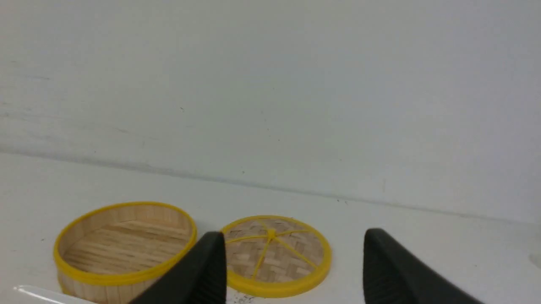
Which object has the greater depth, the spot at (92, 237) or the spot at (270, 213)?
spot at (270, 213)
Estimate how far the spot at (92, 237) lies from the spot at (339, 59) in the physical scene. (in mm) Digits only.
588
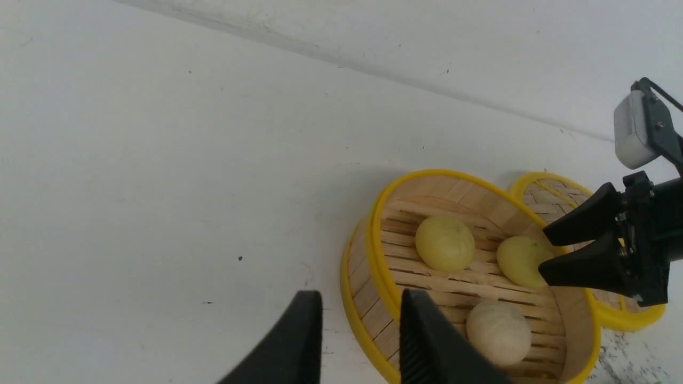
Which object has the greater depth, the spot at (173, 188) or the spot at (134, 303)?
spot at (173, 188)
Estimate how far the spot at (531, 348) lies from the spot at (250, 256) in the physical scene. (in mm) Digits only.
240
